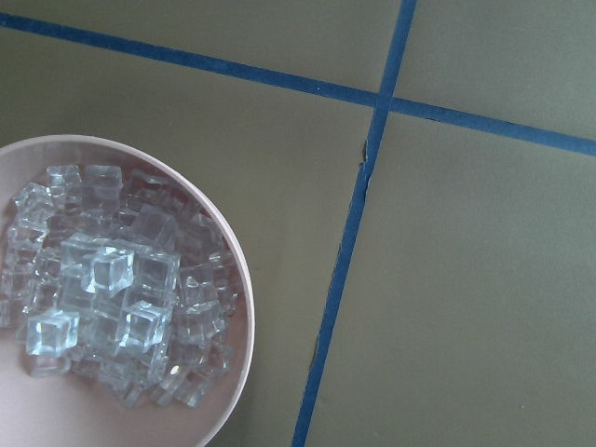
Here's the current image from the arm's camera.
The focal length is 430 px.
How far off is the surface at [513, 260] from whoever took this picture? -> about 312 mm
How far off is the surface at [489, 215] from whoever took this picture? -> about 310 mm
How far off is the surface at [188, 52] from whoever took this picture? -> about 315 mm
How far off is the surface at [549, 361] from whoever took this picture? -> about 318 mm
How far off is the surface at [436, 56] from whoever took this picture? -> about 302 mm
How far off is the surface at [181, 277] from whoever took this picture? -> about 277 mm
